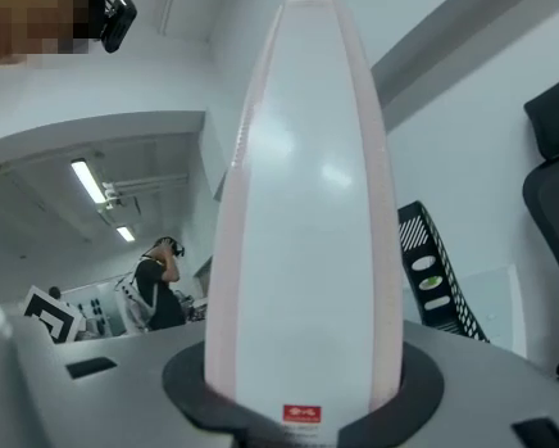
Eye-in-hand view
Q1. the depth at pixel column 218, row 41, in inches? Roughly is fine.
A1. The camera is 48 in from pixel column 218, row 41.

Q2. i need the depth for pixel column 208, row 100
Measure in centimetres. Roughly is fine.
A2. I'd say 118 cm.

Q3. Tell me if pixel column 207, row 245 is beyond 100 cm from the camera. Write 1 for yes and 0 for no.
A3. 1

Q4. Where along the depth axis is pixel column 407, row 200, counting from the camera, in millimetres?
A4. Around 613 mm.

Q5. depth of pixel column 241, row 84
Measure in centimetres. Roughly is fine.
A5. About 106 cm from the camera.

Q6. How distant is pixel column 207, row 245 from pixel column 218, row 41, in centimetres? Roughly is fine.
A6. 260 cm

